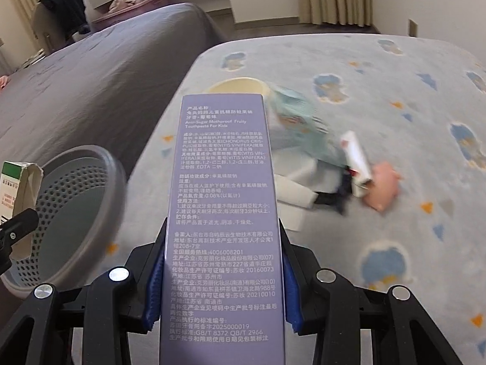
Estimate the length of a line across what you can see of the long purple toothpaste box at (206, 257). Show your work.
Actual size ≈ 4.3 cm
Edges: (164, 257), (282, 257)
Size in pixels = 282 - 164 = 118 px
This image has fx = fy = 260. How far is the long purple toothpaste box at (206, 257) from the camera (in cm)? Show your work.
Depth = focal length · actual size / size in pixels = 260 · 4.3 / 118 = 9.5 cm
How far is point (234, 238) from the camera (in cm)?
9.2
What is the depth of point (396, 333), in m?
0.047
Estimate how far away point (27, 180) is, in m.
0.173
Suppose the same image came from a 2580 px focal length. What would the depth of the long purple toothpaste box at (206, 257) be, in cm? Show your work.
Depth = focal length · actual size / size in pixels = 2580 · 4.3 / 118 = 94.0 cm
